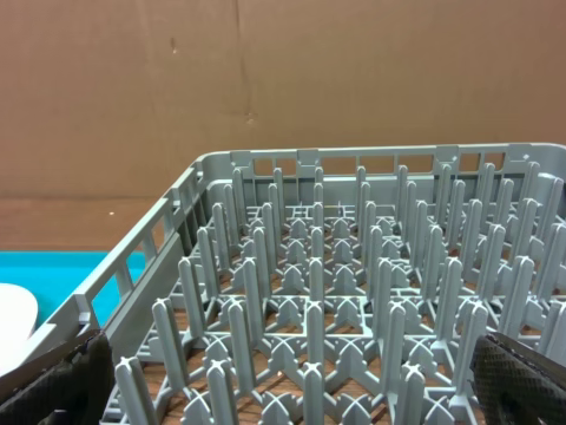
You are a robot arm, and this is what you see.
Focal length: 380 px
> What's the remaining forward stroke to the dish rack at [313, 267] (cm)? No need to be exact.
18 centimetres
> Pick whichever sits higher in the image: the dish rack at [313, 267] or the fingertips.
The dish rack at [313, 267]
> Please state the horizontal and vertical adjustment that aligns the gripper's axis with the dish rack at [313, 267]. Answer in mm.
Right: 15 millimetres, down: 91 millimetres
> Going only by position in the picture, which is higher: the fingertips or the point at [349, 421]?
The fingertips
